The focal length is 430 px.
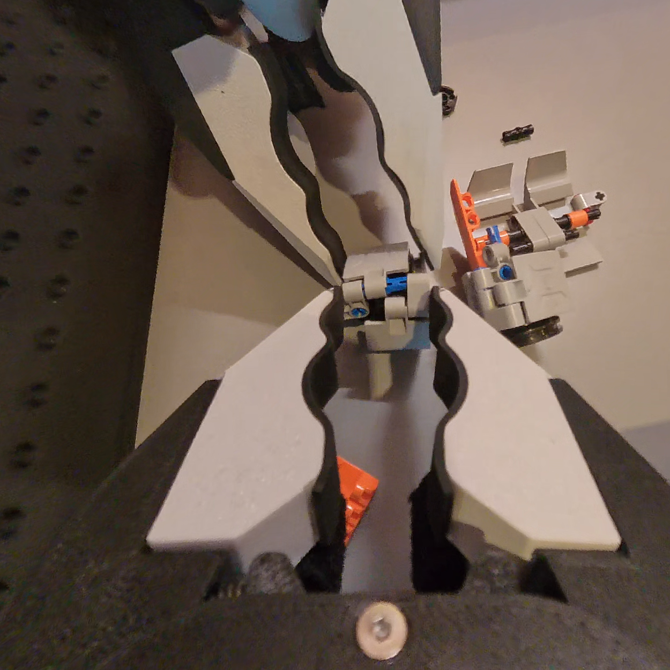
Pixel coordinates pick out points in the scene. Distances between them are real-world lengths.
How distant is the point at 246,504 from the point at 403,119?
0.12 m

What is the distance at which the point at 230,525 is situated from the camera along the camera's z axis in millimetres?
67

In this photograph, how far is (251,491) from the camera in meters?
0.07

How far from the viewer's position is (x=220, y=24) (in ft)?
0.48

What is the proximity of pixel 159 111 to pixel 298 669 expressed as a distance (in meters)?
0.25

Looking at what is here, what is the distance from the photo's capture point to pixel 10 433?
17.0 cm

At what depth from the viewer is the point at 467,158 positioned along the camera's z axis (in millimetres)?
218

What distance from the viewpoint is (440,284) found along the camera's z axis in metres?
0.20

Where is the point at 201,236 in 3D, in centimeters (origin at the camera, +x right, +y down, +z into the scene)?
(-6.1, -4.7, 21.4)

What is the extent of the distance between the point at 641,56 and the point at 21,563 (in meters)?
0.38

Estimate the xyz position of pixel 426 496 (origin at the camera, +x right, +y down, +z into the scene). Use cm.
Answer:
(3.7, 6.4, 16.7)

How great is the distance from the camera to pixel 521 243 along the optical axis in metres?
0.19

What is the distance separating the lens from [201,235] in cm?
21.5

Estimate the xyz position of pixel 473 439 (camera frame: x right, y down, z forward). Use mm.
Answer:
(26, 19, 76)

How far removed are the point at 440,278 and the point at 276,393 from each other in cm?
13.0

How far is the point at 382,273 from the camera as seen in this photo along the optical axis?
15.2cm

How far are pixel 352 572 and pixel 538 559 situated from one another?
0.390 ft
